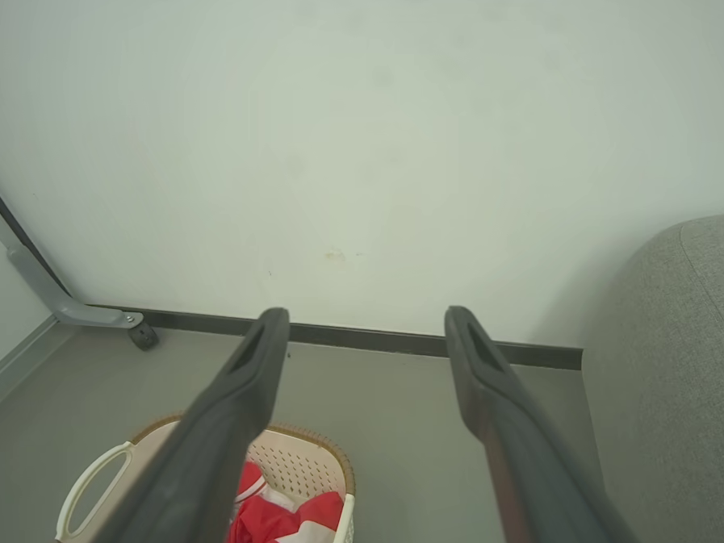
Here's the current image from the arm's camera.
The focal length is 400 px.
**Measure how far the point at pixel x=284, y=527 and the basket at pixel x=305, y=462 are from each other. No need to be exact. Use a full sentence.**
Going straight from the point at pixel x=284, y=527 to the basket at pixel x=305, y=462 covers 8 centimeters.

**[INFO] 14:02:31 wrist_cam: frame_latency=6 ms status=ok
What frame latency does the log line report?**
The log line reports a frame latency of 6 ms.

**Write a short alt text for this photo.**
A laundry-style basket holding red and white fabric sits on a grey floor near a pale wall.

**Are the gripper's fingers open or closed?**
The gripper is open, with a wide gap between its fingers.

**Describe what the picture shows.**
Two grey gripper fingers reach into a room with a plain pale wall, a grey floor, a cream basket with red and white cloth in it, a rounded grey upholstered piece on the right and a metal leg with a caster wheel on the left.

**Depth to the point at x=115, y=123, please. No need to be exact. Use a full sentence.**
From the lens, the point at x=115, y=123 is about 59 centimeters away.

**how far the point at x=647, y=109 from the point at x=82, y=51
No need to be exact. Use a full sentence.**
Measured point to point, the point at x=647, y=109 and the point at x=82, y=51 are 68 centimeters apart.

